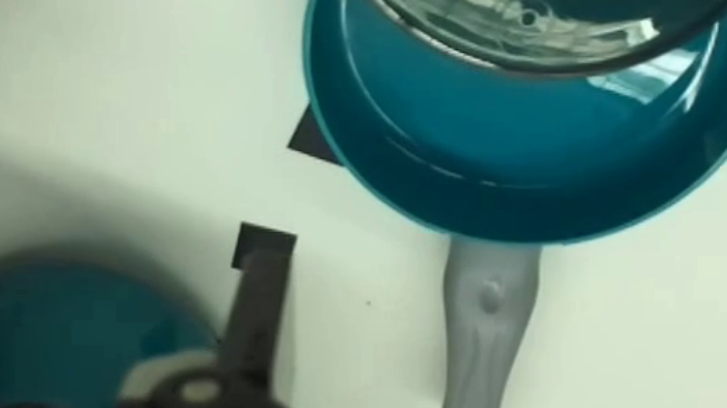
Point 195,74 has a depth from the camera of 28.2cm.
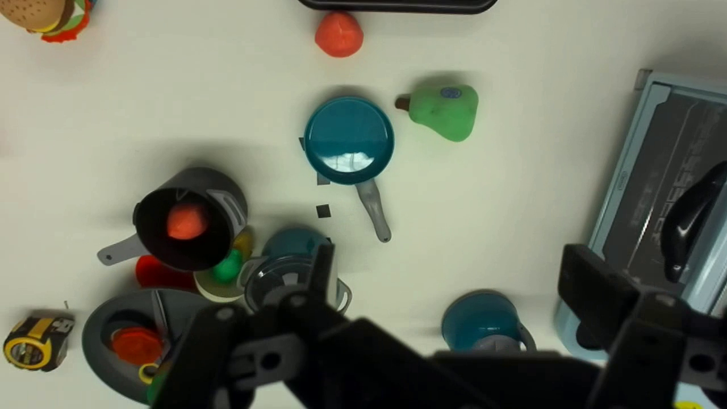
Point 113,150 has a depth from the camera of 52.5cm.
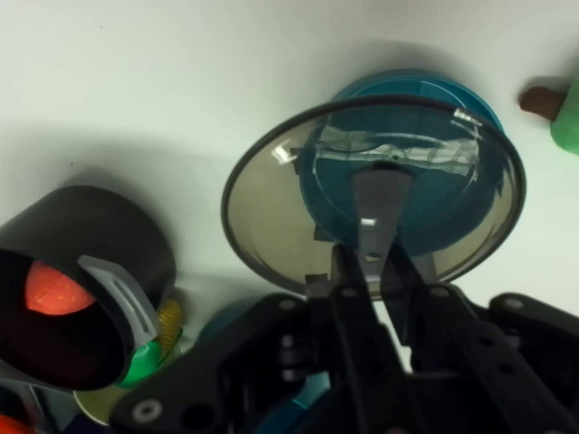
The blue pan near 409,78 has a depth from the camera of 22.9cm.
